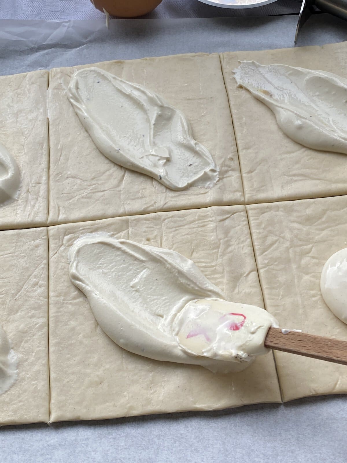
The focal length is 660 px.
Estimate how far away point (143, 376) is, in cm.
33.2
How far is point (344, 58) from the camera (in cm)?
42.1
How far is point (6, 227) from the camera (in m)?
0.372
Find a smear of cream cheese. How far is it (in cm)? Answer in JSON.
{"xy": [165, 306], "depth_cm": 34.0}
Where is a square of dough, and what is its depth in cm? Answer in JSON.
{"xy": [132, 374], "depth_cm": 33.3}
